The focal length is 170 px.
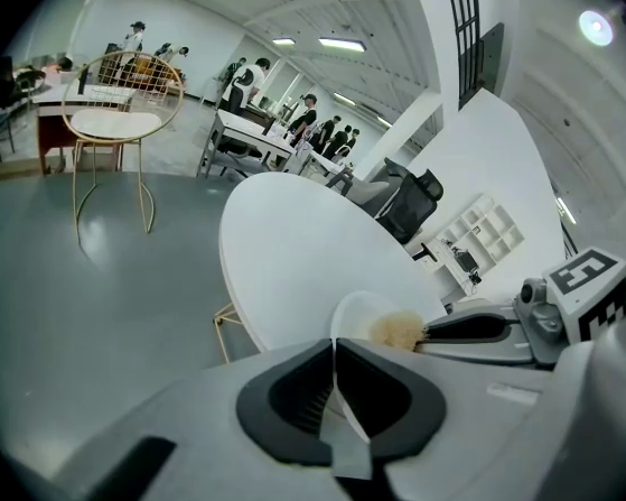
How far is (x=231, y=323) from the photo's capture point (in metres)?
0.691

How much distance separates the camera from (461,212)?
220.4 cm

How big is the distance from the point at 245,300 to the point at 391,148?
9.038ft

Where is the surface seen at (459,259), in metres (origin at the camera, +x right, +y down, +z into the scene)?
(2.325, 0.129, 2.120)

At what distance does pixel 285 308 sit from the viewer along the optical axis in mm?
130

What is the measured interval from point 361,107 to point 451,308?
6.586m

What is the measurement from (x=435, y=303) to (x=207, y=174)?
1.652 metres

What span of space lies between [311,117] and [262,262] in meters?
3.392

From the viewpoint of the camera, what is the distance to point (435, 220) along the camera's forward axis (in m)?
2.511

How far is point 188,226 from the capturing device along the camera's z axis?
2.879 feet

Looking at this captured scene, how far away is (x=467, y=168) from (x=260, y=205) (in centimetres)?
355.4

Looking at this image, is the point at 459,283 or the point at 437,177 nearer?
the point at 459,283

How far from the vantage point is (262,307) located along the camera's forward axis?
120 mm

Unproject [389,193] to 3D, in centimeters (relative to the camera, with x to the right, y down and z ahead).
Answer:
(84.6, -65.3, 173.7)

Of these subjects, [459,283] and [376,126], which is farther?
[376,126]

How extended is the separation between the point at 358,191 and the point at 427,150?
2.677 metres

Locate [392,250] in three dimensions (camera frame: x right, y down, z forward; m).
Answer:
(0.199, -0.001, 0.395)

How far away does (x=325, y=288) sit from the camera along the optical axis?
0.568 ft

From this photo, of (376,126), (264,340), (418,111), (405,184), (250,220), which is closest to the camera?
(264,340)

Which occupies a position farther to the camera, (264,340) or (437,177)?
(437,177)

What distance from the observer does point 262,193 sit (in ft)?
0.748

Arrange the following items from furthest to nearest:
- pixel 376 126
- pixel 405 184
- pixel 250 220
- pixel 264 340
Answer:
pixel 376 126
pixel 405 184
pixel 250 220
pixel 264 340

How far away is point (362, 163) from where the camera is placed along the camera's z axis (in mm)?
2357
